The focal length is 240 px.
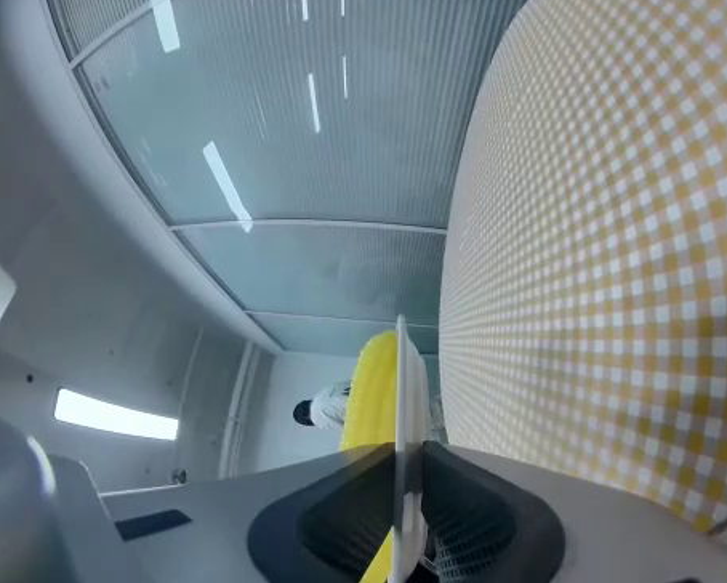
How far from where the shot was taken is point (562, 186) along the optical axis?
196 mm

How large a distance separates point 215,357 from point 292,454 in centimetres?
151.8

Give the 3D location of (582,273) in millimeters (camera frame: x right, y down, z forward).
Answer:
(191, -23, 162)

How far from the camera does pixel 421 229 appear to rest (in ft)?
3.814

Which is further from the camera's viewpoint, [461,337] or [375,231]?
[375,231]

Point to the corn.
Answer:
(365, 390)

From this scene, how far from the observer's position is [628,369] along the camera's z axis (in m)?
0.097

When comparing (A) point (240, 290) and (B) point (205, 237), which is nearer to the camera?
(B) point (205, 237)

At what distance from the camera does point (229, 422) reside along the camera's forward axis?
2.400 meters

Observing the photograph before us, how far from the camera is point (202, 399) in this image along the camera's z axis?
2.541 meters

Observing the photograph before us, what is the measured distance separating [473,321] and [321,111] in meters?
0.868

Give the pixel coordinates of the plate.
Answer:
(405, 396)

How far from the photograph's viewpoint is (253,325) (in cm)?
254.6

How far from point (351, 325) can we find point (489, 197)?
75.14 inches

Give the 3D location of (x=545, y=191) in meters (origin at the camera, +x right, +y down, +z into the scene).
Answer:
(0.211, -0.129, 0.234)

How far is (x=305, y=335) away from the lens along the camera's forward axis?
8.640ft

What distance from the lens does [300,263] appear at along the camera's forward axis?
156.8 centimetres

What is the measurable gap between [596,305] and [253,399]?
3.534m

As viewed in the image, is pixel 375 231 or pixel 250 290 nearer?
pixel 375 231
